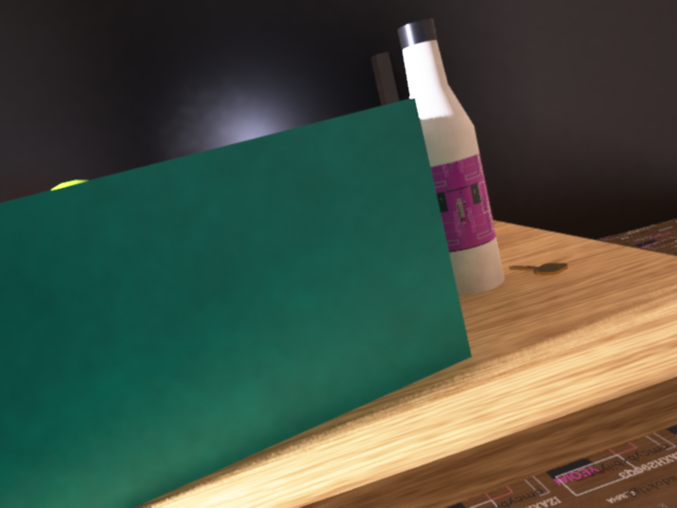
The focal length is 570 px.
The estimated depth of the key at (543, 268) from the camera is 0.51 m.
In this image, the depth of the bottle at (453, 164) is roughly 0.48 m.
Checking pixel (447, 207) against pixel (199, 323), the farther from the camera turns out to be pixel (447, 207).
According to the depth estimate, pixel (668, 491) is 1.38 m from the camera.
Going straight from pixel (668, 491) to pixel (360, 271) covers 1.40 m.
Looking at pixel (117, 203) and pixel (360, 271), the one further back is pixel (360, 271).
